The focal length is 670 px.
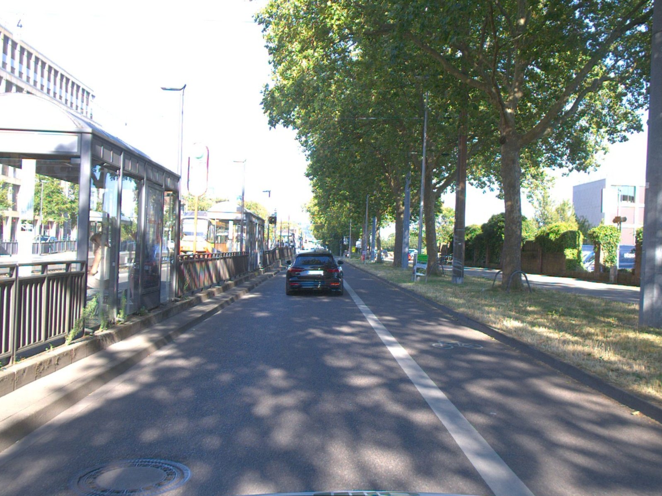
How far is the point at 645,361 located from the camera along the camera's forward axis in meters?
8.60

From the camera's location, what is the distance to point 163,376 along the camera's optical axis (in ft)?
25.7

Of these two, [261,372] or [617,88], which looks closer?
[261,372]

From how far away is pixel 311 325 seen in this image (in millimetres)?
13245

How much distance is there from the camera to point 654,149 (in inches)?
532

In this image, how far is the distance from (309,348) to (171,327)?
284 centimetres

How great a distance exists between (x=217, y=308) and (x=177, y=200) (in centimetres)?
302

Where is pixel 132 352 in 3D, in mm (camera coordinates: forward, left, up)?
(8769, 2604, -1313)

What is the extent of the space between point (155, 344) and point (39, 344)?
9.08ft

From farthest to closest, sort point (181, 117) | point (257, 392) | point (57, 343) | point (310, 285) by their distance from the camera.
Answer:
point (310, 285), point (181, 117), point (57, 343), point (257, 392)

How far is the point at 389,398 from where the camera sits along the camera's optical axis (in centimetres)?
687

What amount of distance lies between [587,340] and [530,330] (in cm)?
118

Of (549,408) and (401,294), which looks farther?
(401,294)

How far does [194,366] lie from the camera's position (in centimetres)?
851

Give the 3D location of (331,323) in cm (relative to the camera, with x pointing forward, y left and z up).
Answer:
(1354, 0, -145)

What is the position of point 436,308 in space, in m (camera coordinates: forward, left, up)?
(16.79, -2.64, -1.45)

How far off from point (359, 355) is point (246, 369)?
6.03ft

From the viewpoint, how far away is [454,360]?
361 inches

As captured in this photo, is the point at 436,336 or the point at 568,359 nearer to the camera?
the point at 568,359

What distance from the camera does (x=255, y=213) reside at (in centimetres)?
3567

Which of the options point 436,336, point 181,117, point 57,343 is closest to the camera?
point 57,343

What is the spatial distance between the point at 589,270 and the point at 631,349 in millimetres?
29984

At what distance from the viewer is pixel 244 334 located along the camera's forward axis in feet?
38.9
